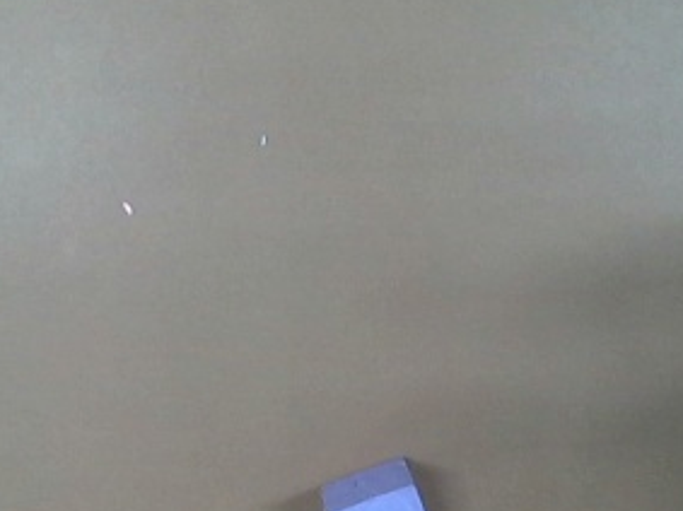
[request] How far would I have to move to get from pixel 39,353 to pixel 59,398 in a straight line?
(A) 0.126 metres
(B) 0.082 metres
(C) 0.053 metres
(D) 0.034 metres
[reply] (D)
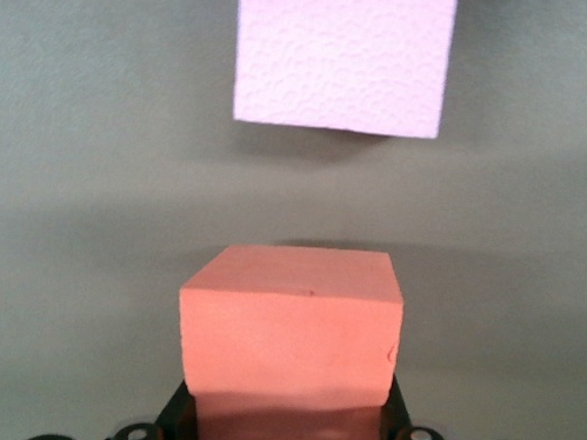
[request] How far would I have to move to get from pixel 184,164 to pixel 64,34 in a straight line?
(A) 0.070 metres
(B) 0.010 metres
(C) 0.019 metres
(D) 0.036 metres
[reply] (A)
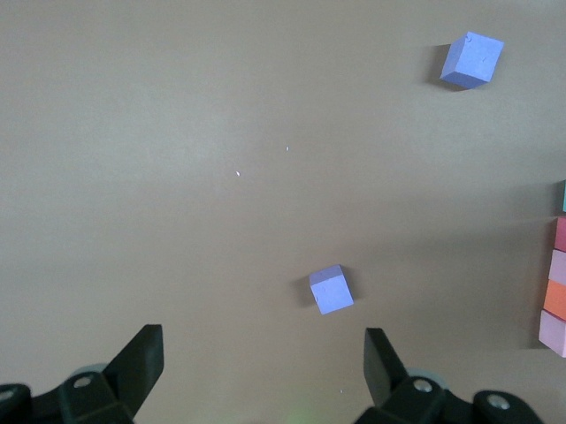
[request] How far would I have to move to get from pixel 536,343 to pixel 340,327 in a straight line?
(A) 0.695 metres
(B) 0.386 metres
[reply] (B)
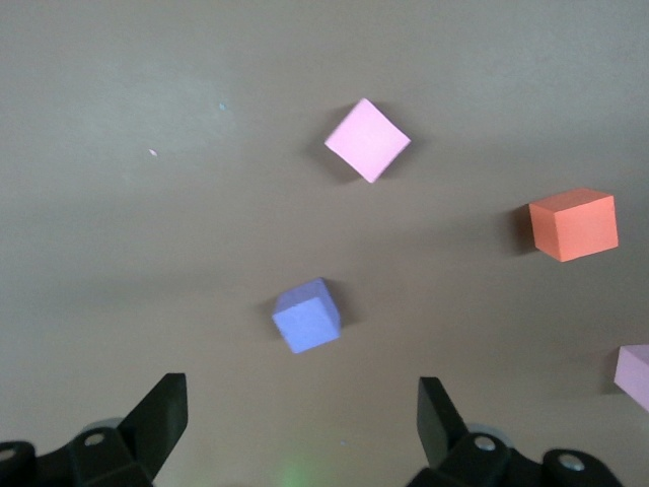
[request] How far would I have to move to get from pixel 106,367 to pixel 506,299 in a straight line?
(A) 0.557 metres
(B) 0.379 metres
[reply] (A)
